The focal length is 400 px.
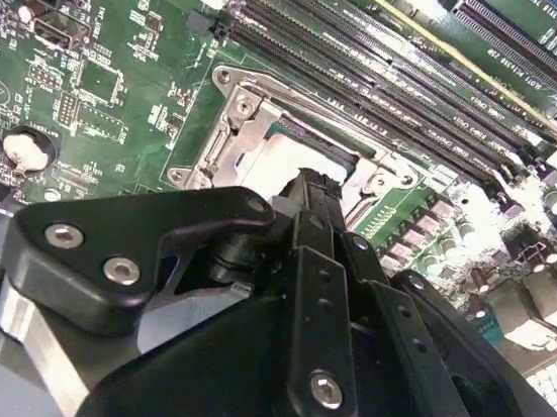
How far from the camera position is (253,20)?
0.147 meters

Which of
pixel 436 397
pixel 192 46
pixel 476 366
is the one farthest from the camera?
pixel 192 46

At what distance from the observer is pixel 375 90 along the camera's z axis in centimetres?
16.0

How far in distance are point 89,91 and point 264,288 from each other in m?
0.124

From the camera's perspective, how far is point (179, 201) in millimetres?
95

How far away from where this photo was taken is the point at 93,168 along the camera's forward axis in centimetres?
19.5

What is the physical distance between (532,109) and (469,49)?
3.8cm

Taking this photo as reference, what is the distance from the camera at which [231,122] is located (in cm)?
17.2

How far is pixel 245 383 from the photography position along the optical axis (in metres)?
0.065

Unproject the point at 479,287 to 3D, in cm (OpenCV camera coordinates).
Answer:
(10.6, 4.2, 20.9)

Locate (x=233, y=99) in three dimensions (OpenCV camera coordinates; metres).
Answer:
(-0.018, -0.044, 0.164)

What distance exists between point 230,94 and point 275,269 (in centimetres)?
8.7

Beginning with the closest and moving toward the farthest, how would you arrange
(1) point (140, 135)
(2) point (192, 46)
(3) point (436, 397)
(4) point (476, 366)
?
(3) point (436, 397), (4) point (476, 366), (2) point (192, 46), (1) point (140, 135)

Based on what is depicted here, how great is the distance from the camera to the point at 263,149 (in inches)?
6.85

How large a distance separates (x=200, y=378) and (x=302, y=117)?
12.6cm

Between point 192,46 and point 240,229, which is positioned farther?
point 192,46

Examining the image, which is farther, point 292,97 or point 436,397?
point 292,97

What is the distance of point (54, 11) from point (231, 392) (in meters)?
0.153

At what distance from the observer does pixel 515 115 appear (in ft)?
0.530

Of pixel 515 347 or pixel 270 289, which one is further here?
pixel 515 347

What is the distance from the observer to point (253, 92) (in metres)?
0.162

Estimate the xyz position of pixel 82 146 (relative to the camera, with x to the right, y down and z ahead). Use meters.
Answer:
(-0.092, -0.029, 0.189)
